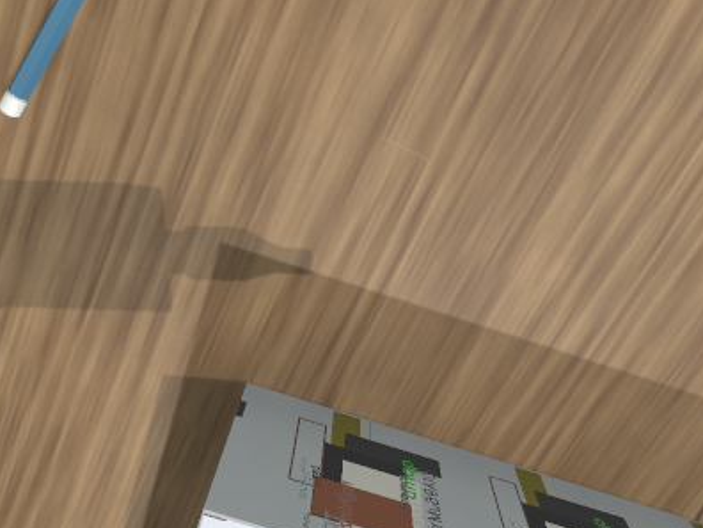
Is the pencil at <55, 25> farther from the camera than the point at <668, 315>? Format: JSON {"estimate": false}
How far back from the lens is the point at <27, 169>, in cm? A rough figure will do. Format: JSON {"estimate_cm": 27}
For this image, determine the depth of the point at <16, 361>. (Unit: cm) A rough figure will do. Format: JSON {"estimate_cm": 30}
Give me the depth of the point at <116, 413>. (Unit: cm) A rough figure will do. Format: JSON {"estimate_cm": 31}
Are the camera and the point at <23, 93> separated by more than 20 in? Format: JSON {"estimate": false}
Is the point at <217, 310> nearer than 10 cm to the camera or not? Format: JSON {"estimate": false}
